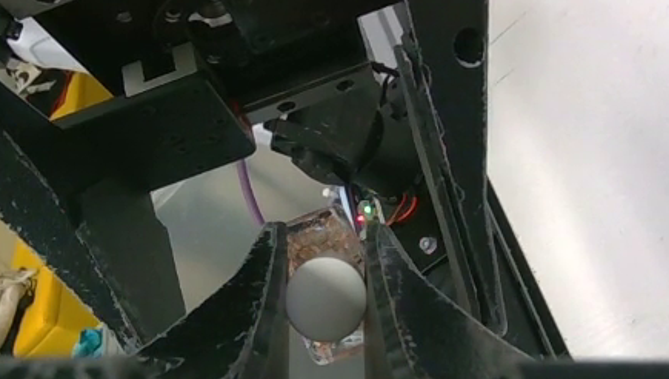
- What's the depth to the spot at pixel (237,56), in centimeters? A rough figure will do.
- 20 cm
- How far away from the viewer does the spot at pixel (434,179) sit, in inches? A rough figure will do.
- 7 in
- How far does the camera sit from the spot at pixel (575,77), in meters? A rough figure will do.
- 0.48 m
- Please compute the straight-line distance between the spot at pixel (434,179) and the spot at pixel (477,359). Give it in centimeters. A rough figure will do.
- 9 cm
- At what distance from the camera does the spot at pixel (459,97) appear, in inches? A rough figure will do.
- 6 in
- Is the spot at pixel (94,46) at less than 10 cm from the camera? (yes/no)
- no
